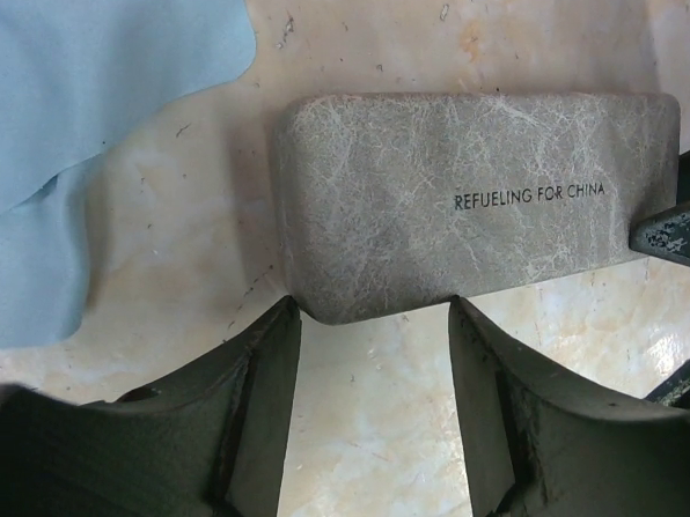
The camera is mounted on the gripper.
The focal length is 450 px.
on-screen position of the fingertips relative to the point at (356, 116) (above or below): below
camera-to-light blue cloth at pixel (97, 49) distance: 10.6 cm
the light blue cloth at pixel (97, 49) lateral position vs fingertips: left by 6.7 cm
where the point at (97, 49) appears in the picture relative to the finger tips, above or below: above
